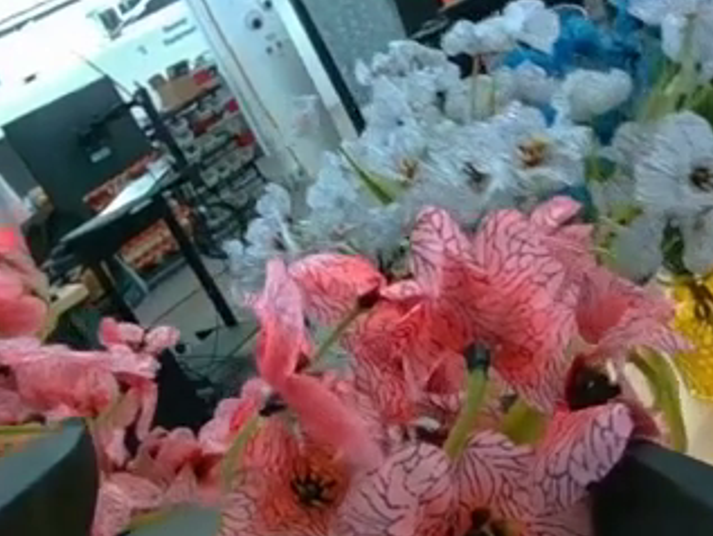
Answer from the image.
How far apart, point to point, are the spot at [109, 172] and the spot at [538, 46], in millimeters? 3180 millimeters
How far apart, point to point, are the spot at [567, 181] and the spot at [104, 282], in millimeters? 3425 millimeters
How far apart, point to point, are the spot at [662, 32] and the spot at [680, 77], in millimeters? 18 millimeters
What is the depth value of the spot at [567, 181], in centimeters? 23.5 centimeters
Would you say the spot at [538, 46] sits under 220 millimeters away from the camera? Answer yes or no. no
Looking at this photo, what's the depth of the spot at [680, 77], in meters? 0.288 meters
